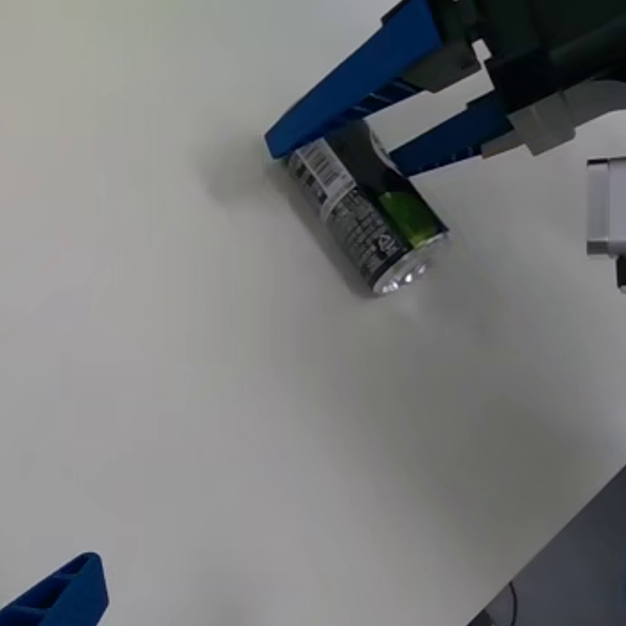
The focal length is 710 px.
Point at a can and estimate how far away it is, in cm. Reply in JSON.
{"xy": [388, 234], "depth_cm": 36.3}
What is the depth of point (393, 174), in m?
0.371
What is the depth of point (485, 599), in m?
0.340
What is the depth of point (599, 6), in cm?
27.3
